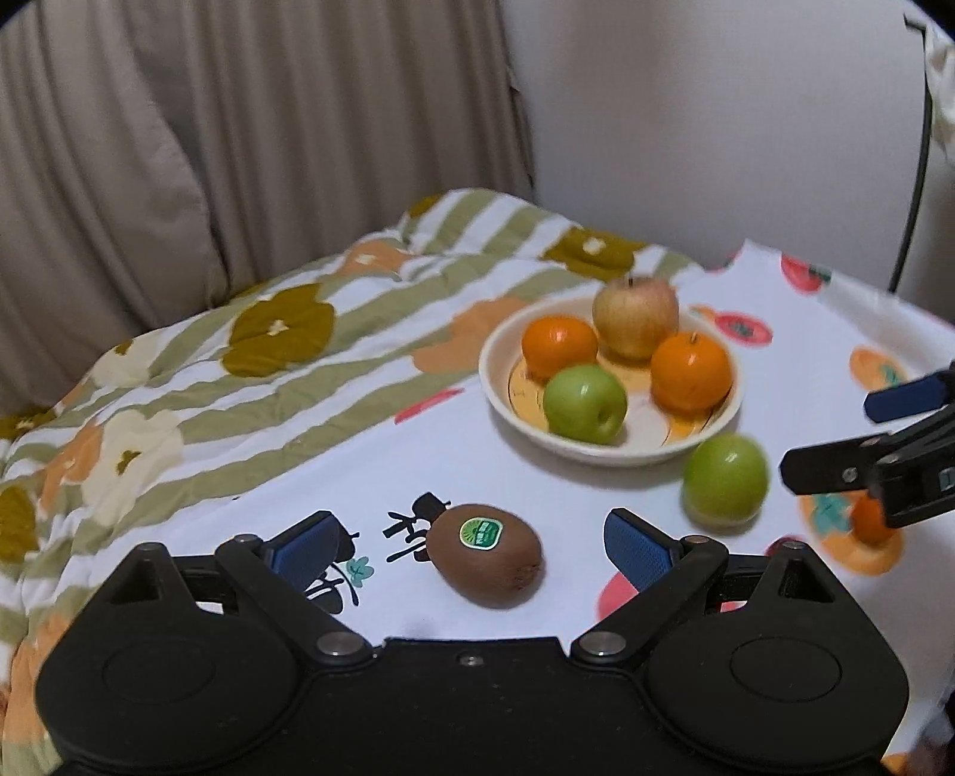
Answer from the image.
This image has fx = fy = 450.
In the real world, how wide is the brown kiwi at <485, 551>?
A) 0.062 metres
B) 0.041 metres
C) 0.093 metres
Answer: A
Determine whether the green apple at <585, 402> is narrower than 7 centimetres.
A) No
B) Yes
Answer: B
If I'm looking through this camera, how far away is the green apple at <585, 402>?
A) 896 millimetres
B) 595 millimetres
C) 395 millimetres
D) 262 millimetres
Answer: D
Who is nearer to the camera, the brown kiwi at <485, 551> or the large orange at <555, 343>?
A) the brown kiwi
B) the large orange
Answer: A
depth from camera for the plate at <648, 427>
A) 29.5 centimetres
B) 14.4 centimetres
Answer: A
